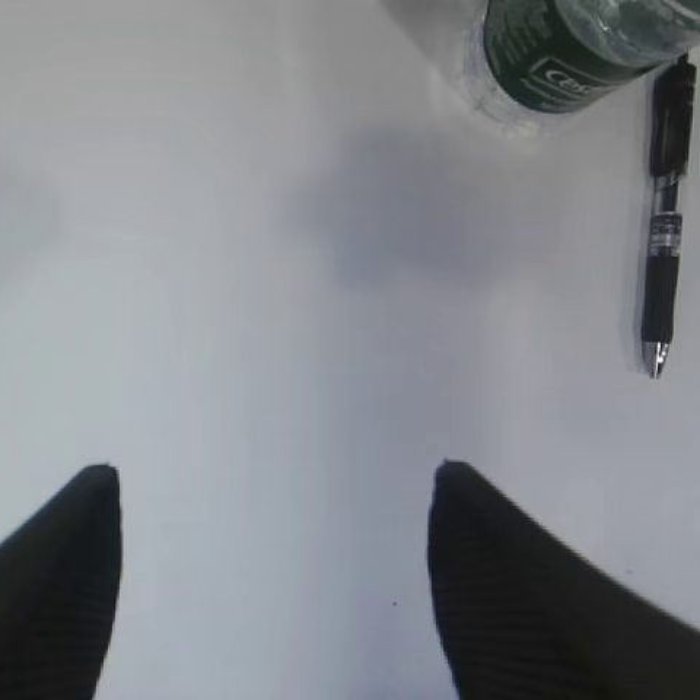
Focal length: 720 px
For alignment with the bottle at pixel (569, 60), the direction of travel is right.
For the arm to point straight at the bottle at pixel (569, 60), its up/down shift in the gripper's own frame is 6.9 centimetres up.
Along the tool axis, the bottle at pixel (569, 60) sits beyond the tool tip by 16.6 centimetres.
